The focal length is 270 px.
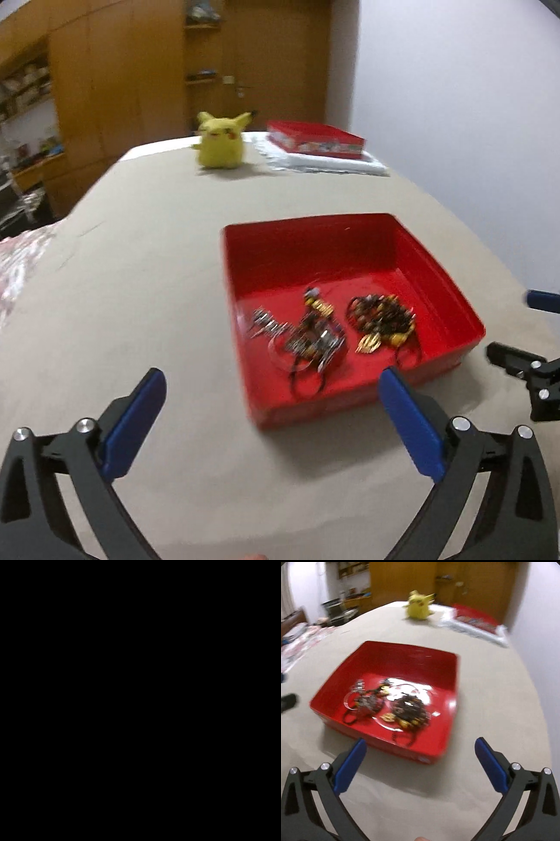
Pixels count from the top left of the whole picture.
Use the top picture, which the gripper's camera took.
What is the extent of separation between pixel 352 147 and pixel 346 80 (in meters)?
1.774

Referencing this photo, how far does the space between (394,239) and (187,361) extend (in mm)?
329

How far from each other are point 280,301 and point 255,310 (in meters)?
0.035

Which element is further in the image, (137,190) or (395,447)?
(137,190)

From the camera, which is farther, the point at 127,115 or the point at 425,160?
the point at 127,115

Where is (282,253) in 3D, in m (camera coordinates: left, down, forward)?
(-0.005, -0.037, 0.365)

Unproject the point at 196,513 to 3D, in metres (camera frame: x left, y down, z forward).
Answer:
(0.067, 0.190, 0.145)

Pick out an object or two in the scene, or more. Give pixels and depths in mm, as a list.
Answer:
- red open box (436,270): 294 mm
- yellow plush toy (221,139): 574 mm
- red tin (315,137): 667 mm

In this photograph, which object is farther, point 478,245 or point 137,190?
point 137,190

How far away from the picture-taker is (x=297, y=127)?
32.74 inches

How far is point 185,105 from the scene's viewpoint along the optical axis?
1.598 m

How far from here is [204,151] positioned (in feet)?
1.975

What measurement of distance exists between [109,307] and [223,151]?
47.7 cm

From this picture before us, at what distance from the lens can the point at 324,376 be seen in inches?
9.95

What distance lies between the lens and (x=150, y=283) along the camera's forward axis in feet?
1.099

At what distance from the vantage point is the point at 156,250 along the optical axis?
38.7 centimetres

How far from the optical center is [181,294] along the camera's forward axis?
32.3 cm

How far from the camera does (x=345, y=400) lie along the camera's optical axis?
196 mm
